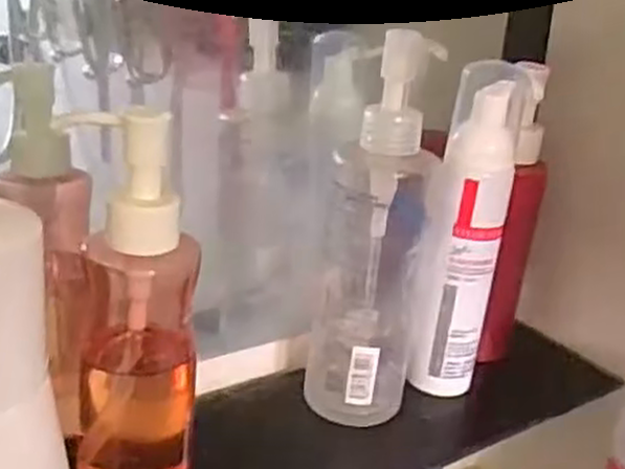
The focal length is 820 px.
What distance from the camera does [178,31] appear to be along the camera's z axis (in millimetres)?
680

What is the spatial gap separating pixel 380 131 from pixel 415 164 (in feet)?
0.082

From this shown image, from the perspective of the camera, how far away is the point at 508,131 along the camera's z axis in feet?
1.308

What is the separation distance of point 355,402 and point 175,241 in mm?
139

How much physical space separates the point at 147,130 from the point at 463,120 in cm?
17.3

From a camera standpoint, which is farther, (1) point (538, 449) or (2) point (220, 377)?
(1) point (538, 449)

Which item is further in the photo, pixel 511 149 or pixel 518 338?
pixel 518 338

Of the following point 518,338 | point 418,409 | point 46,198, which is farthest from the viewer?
point 518,338

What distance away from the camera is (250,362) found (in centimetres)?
44.9

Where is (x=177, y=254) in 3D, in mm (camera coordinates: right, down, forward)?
(-51, 8, 314)

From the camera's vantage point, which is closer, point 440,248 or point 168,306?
point 168,306

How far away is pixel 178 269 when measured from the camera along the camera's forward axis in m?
0.316

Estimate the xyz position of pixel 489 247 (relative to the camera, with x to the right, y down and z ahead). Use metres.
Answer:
(0.090, 0.007, 0.414)

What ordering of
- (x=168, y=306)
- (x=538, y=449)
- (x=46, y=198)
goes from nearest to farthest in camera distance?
(x=168, y=306) < (x=46, y=198) < (x=538, y=449)

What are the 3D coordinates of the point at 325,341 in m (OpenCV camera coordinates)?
(0.006, 0.053, 0.404)

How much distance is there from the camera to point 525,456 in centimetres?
56.3

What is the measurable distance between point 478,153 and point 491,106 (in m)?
0.023

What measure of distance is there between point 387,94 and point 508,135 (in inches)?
2.76

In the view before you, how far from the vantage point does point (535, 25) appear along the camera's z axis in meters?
0.509

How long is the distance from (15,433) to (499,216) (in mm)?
248

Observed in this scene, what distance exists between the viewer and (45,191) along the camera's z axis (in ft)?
1.274

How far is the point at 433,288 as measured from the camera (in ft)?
1.380

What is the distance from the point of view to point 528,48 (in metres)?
0.513
